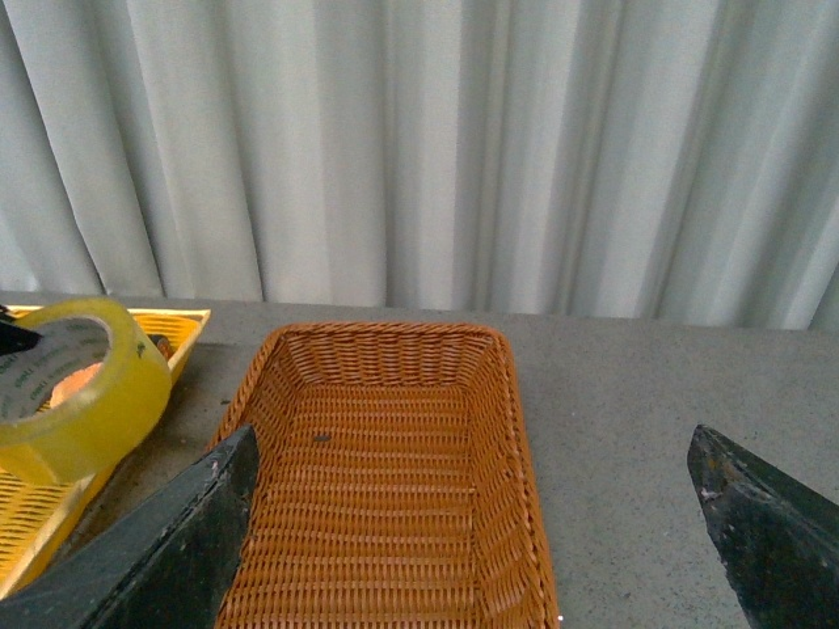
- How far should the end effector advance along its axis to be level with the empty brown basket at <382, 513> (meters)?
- About 0.196 meters along the axis.
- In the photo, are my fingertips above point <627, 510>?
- Yes.
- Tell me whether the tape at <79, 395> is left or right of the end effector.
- Left, judging by the image.
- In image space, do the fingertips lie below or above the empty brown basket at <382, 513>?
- In the shot, the fingertips are above the empty brown basket at <382, 513>.
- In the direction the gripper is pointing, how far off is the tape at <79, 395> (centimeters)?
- Around 17.1 centimeters forward.
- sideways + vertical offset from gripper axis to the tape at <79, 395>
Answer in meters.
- The sideways and vertical offset from the gripper's axis to the tape at <79, 395> is 0.214 meters left and 0.125 meters down.
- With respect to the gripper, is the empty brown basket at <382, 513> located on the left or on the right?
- Left, as far as I can tell.
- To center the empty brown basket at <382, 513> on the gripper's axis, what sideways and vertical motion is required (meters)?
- The gripper should go 0.038 meters left and 0.258 meters down.
